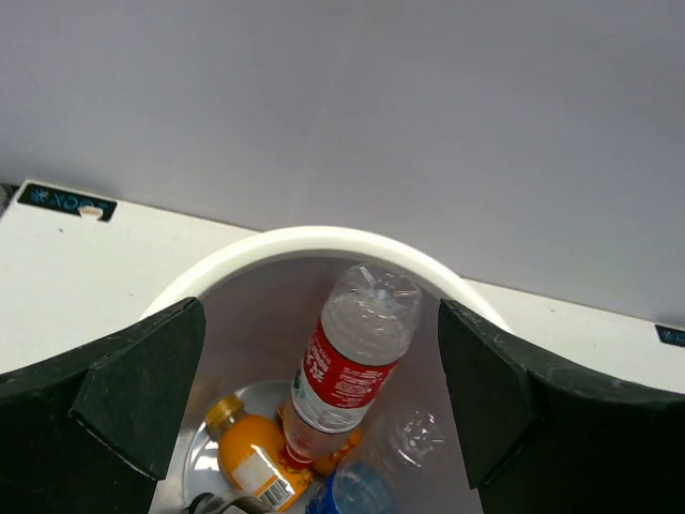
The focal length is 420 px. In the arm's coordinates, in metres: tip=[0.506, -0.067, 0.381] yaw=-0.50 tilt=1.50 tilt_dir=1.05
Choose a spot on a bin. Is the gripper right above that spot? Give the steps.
Bin: at (322, 241)
Spot straight below the gripper: (233, 457)
Offset right in the image ≈ 0.021 m
Offset up in the image ≈ 0.093 m
Image right, in the arm's axes = (cos(yaw), sin(yaw)) = (cos(-0.50), sin(-0.50)) = (0.878, -0.479)
Image up, in the arm's axes = (-sin(yaw), cos(yaw)) = (0.479, 0.878)
Move = offset right × image right + offset up × image up = 0.021 × (0.878, -0.479) + 0.093 × (0.479, 0.878) = (0.063, 0.072) m
Goal = tip + move = (0.506, -0.067) + (0.063, 0.072) = (0.569, 0.005) m
Distance to move = √(0.063² + 0.072²) = 0.096 m
Lined up (within 0.02 m)? 0.096 ≥ 0.02, so no
